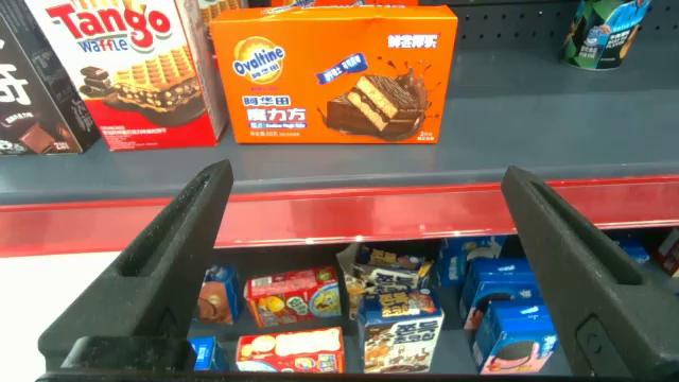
### Give me the range from the camera to the point at 611,29.
386 mm

### Give me the depth of the point at 164,260.
83 mm

### Please identify which of the point at 62,188 and the point at 218,206 is nearest the camera.
the point at 218,206

### distance camera the point at 247,38
248 mm

### What depth does the camera see the point at 312,88 at?
271 mm

